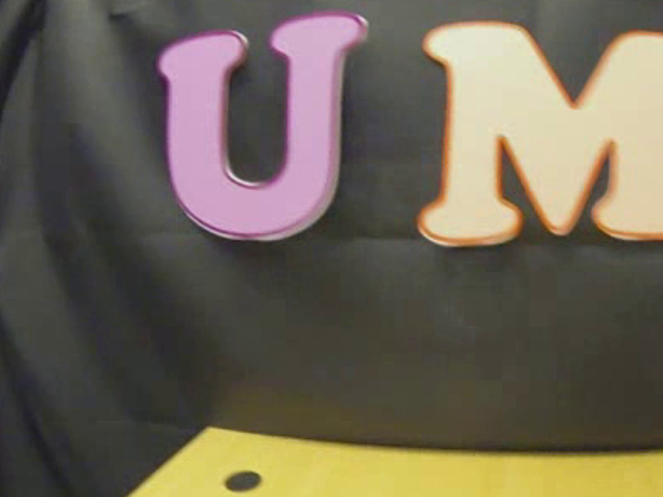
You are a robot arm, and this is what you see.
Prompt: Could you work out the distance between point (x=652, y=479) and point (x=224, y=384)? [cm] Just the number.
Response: 60.7

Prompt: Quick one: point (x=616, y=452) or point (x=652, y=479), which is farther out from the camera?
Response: point (x=616, y=452)

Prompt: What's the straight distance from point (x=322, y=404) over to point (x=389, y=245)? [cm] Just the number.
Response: 27.2

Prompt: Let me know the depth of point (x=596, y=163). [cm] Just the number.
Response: 55.7

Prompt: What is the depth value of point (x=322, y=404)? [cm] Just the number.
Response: 73.4

